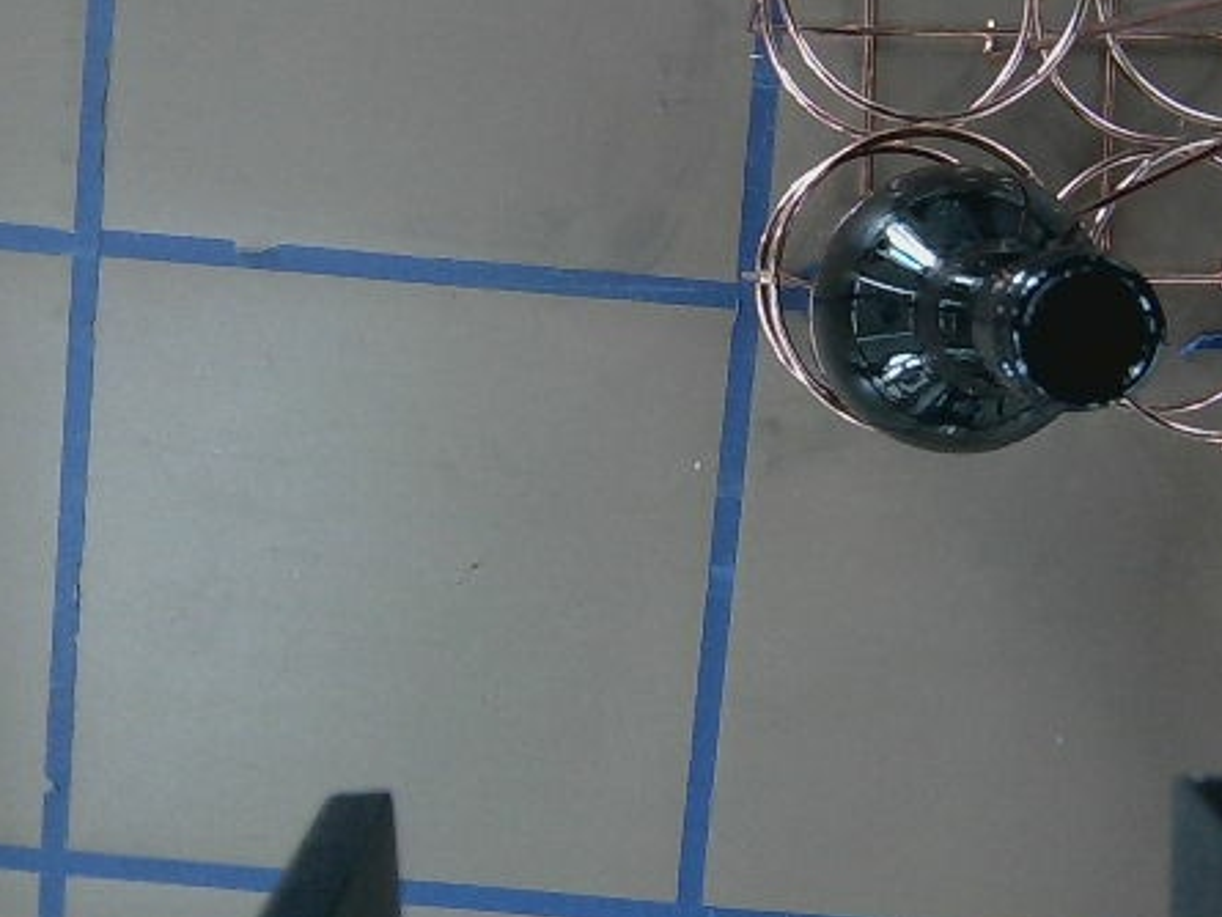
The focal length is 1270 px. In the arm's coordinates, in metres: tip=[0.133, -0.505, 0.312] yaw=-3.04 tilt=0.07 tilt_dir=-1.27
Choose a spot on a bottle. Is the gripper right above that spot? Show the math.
Bottle: at (954, 240)
Where the gripper would land: (729, 478)
Error right in the image ≈ 0.049 m
Error up in the image ≈ 0.078 m
Image right, in the arm's axes = (cos(yaw), sin(yaw)) = (cos(-3.04), sin(-3.04)) = (-0.995, -0.101)
Image up, in the arm's axes = (-sin(yaw), cos(yaw)) = (0.101, -0.995)
Move = error right × image right + error up × image up = 0.049 × (-0.995, -0.101) + 0.078 × (0.101, -0.995) = (-0.041, -0.083) m
Target = tip + move = (0.133, -0.505) + (-0.041, -0.083) = (0.092, -0.588) m
Distance to move = √((-0.041)² + (-0.083)²) = 0.093 m
Lined up (within 0.02 m)? 0.093 ≥ 0.02, so no
